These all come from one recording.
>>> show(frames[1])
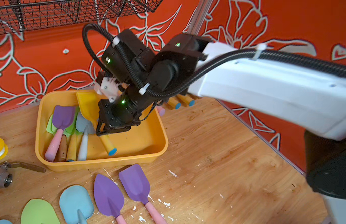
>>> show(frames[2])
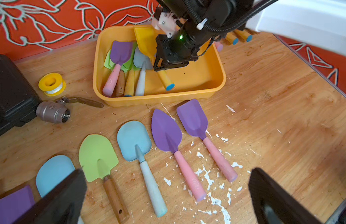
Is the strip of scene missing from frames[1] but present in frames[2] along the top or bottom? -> bottom
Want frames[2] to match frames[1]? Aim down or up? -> up
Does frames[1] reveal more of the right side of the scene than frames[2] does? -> yes
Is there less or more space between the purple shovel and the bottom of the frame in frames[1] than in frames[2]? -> less
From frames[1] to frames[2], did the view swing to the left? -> yes
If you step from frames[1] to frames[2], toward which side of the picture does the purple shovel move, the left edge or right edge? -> right edge
